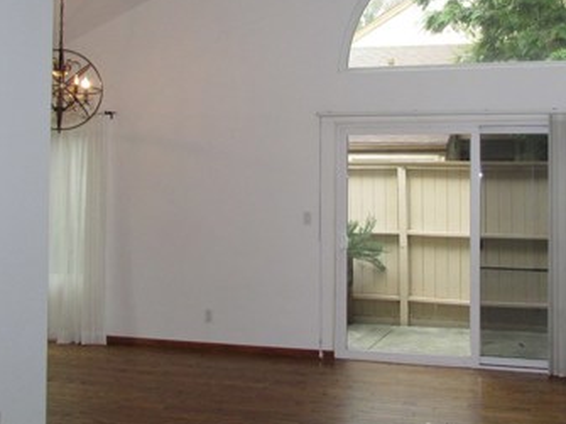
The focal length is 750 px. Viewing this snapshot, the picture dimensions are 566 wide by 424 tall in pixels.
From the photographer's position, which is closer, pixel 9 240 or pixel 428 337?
pixel 9 240

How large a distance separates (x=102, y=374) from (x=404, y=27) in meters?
3.54

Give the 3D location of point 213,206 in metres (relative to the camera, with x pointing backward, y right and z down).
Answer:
(-6.46, -0.58, -0.05)

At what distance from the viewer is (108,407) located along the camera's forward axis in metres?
5.03

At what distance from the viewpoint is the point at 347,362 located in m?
6.12

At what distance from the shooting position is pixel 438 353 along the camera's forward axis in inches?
233

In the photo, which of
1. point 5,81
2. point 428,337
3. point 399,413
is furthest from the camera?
point 428,337

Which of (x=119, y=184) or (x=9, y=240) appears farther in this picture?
(x=119, y=184)

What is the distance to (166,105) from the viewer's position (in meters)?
6.57

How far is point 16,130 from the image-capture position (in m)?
3.95

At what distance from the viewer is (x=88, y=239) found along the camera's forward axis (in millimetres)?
6785

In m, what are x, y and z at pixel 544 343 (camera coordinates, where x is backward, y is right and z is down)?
(-5.70, 2.01, 1.01)

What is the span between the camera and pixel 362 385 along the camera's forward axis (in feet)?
17.9

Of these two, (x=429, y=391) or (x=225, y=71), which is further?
(x=225, y=71)

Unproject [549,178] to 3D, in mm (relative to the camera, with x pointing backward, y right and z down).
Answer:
(-5504, 2023, -251)

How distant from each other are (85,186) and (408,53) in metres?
3.04

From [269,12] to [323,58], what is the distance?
624 mm

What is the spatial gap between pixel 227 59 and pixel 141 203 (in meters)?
1.47

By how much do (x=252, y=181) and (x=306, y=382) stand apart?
1.72 metres

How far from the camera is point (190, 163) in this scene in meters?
6.52

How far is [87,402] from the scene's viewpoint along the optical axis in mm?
5148

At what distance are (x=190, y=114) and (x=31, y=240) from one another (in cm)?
265

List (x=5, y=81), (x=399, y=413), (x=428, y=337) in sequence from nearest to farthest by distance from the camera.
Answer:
(x=5, y=81) → (x=399, y=413) → (x=428, y=337)
